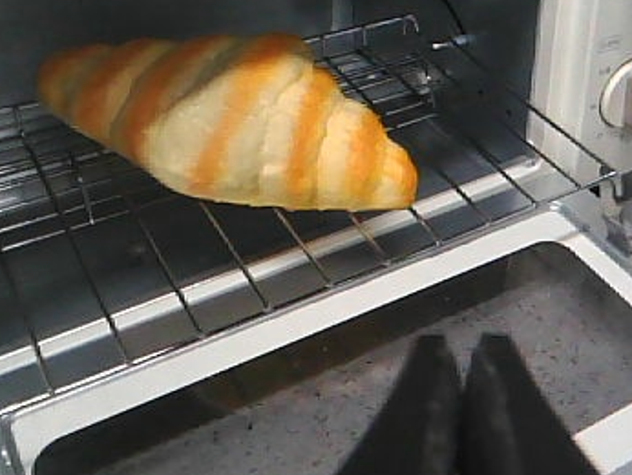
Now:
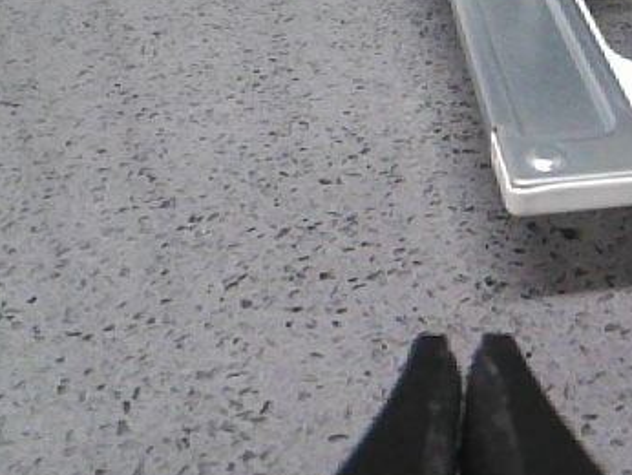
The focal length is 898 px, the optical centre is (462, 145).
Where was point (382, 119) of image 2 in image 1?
out of view
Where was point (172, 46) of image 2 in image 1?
out of view
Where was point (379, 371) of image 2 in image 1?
out of view
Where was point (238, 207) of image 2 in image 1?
out of view
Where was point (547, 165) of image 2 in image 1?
out of view
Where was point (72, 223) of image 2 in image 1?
out of view
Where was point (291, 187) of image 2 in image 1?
out of view
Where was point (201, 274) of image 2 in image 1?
out of view
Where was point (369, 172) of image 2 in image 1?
out of view
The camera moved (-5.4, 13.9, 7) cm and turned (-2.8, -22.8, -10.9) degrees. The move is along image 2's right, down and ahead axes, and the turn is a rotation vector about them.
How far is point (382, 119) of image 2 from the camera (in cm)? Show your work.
In image 1: out of view, so can't triangulate
Depth by eye: about 25.2 cm
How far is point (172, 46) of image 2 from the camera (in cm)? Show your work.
In image 1: out of view, so can't triangulate
Depth by eye: about 29.2 cm
